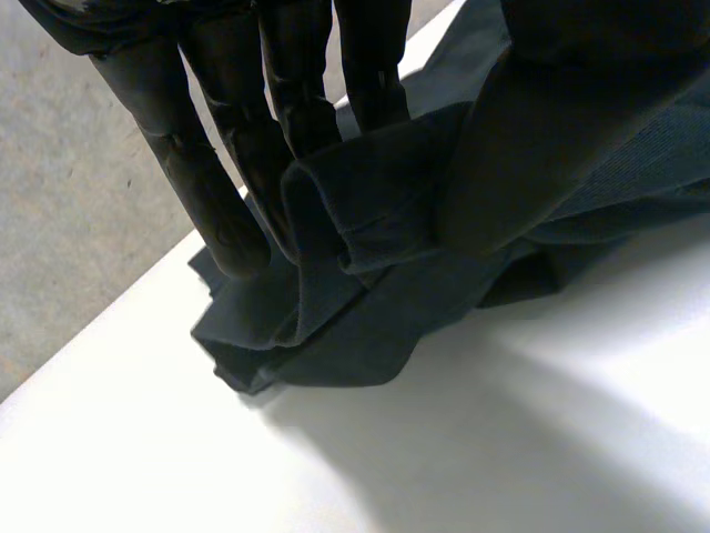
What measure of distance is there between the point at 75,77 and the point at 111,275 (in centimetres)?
25.0

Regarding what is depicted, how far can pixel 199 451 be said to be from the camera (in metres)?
0.239

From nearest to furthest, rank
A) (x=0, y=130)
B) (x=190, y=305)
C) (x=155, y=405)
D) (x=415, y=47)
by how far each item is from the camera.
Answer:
(x=155, y=405)
(x=190, y=305)
(x=0, y=130)
(x=415, y=47)

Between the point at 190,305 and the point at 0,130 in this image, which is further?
the point at 0,130

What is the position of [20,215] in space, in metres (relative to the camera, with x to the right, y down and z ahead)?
(-0.408, -0.066, 0.525)

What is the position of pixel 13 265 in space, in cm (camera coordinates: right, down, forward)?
(-42.4, -0.5, 53.4)

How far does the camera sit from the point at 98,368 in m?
0.425

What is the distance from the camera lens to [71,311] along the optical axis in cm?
57.7

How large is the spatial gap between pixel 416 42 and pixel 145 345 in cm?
56.5

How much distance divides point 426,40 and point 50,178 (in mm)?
536

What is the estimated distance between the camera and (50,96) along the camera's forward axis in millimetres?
510

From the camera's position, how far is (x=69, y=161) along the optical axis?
1.754 ft

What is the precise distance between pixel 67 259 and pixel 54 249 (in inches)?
0.72

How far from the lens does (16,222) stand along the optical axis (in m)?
0.524

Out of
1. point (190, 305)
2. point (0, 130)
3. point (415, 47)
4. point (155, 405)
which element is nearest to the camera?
point (155, 405)

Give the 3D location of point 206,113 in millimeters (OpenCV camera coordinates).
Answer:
(-205, -215, 595)

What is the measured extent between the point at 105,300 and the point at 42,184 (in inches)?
6.49

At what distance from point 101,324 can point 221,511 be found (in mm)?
435

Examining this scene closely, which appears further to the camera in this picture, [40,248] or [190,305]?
[40,248]

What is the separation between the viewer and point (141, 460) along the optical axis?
260 millimetres

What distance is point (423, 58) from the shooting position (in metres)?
0.568

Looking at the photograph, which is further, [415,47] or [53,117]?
[415,47]

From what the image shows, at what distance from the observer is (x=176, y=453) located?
247mm
